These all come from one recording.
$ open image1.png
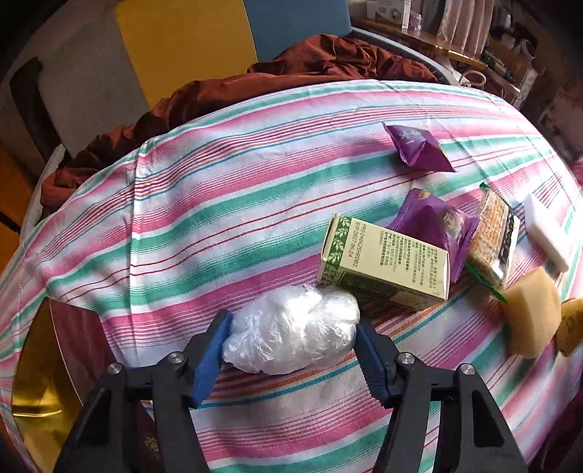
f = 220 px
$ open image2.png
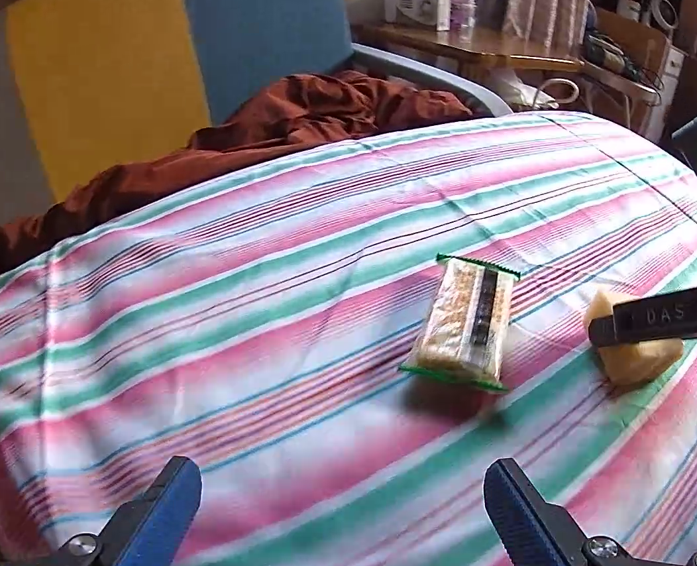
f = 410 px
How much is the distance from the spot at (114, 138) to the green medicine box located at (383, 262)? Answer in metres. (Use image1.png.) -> 0.409 m
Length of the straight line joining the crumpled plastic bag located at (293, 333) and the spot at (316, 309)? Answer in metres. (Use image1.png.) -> 0.015 m
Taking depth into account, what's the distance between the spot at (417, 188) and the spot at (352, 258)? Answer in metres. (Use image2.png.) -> 0.122 m
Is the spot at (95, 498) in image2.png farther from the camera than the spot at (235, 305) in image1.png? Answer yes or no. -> yes
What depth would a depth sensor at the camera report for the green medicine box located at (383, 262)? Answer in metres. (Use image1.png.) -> 0.103 m
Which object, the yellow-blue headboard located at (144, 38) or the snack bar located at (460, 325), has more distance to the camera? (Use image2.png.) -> the yellow-blue headboard
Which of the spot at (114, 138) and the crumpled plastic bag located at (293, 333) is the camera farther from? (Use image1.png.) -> the spot at (114, 138)
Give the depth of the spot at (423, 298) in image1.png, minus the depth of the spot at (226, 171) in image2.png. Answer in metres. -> -0.309 m
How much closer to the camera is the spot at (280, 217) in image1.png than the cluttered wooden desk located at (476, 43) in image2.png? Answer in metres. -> 0.786 m
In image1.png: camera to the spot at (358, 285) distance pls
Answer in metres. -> 0.111 m
